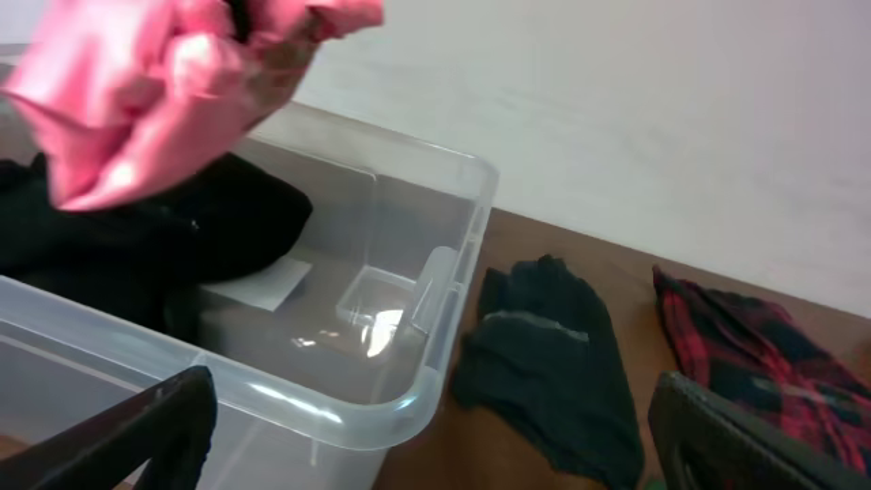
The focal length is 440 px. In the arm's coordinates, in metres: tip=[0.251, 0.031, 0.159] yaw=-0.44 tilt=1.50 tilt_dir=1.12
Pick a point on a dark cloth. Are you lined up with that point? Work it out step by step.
Dark cloth: pixel (539, 369)
Where the gripper would land if lowered straight down: below the image
Gap right in the image ≈ 0.102 m
Gap up in the image ≈ 0.166 m
Image right, in the arm's axes = (cos(yaw), sin(yaw)) = (cos(-0.44), sin(-0.44)) = (0.905, -0.426)
Image up, in the arm's axes = (-sin(yaw), cos(yaw)) = (0.426, 0.905)
Move = gap right * image right + gap up * image up = 0.102 * (0.905, -0.426) + 0.166 * (0.426, 0.905) = (0.163, 0.107) m
Goal = tip + move = (0.251, 0.031) + (0.163, 0.107) = (0.414, 0.138) m
Distance to move = sqrt(0.163^2 + 0.107^2) = 0.195 m
Lined up (within 0.02 m)? 0.195 >= 0.02, so no
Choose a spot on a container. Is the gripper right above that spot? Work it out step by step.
Container: pixel (328, 366)
Where the gripper would land if lowered straight down: below the image
Gap right in the image ≈ -0.045 m
Gap up in the image ≈ 0.161 m
Image right, in the arm's axes = (cos(yaw), sin(yaw)) = (cos(-0.44), sin(-0.44)) = (0.905, -0.426)
Image up, in the arm's axes = (-sin(yaw), cos(yaw)) = (0.426, 0.905)
Move = gap right * image right + gap up * image up = -0.045 * (0.905, -0.426) + 0.161 * (0.426, 0.905) = (0.028, 0.165) m
Goal = tip + move = (0.251, 0.031) + (0.028, 0.165) = (0.279, 0.196) m
Distance to move = sqrt(0.028^2 + 0.165^2) = 0.167 m
Lined up (within 0.02 m)? 0.167 >= 0.02, so no
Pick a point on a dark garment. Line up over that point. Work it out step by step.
Dark garment: pixel (125, 257)
Where the gripper would land if lowered straight down: below the image
Gap right in the image ≈ -0.178 m
Gap up in the image ≈ 0.168 m
Image right, in the arm's axes = (cos(yaw), sin(yaw)) = (cos(-0.44), sin(-0.44)) = (0.905, -0.426)
Image up, in the arm's axes = (-sin(yaw), cos(yaw)) = (0.426, 0.905)
Move = gap right * image right + gap up * image up = -0.178 * (0.905, -0.426) + 0.168 * (0.426, 0.905) = (-0.090, 0.228) m
Goal = tip + move = (0.251, 0.031) + (-0.090, 0.228) = (0.161, 0.259) m
Distance to move = sqrt((-0.090)^2 + 0.228^2) = 0.245 m
Lined up before the move (within 0.02 m)? 0.245 >= 0.02, so no
